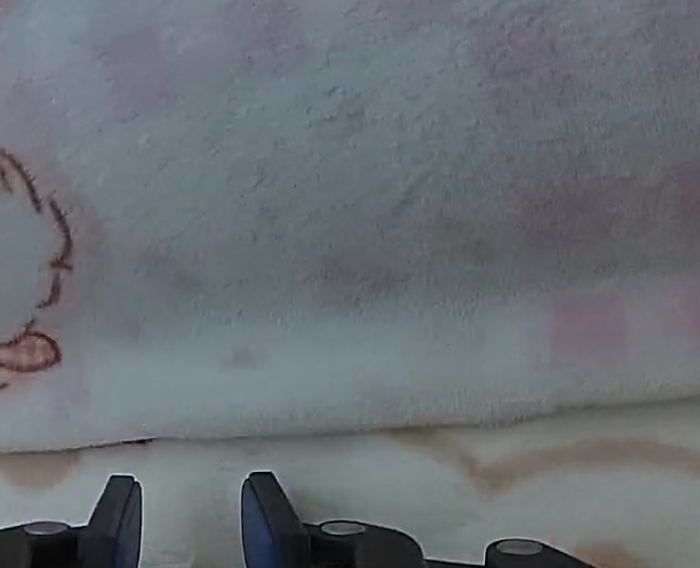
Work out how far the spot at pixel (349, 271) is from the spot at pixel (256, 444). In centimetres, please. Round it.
5 centimetres
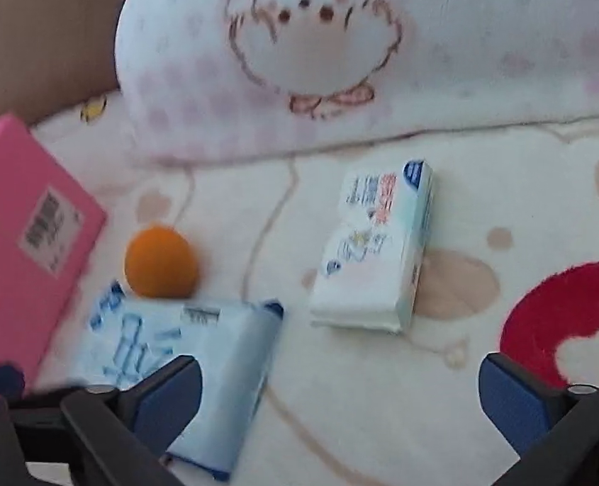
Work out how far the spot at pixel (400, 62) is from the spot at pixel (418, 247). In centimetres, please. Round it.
10 centimetres
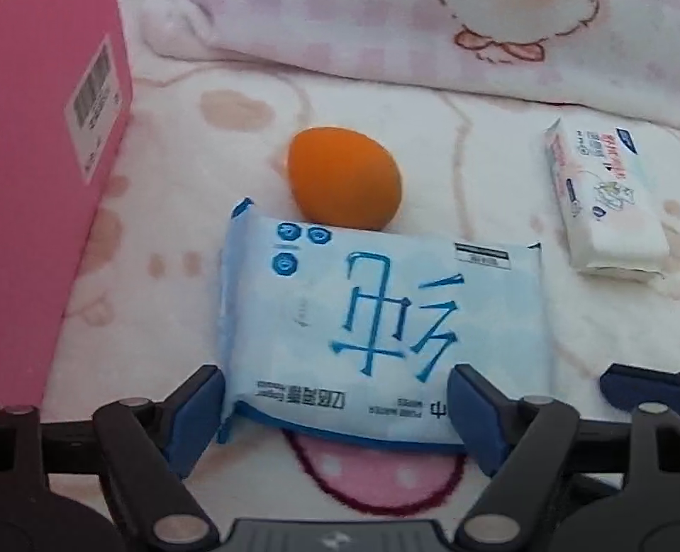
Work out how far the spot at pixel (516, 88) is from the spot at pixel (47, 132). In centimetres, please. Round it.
23 centimetres
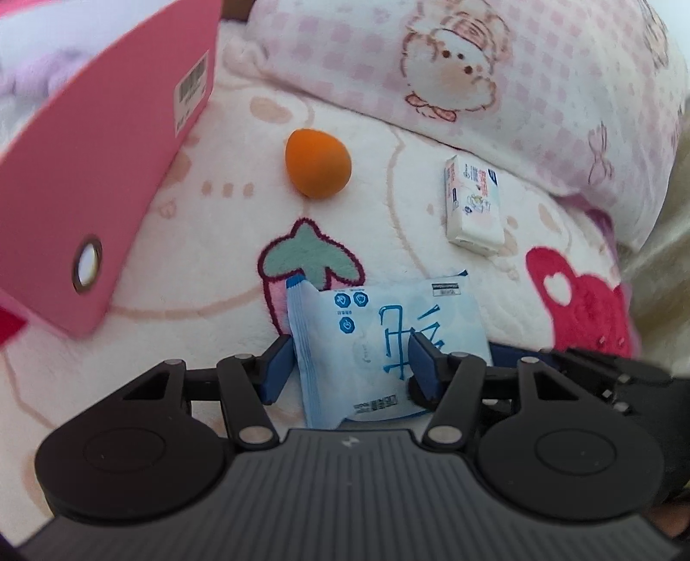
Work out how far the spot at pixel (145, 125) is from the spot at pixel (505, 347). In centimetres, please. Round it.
25 centimetres
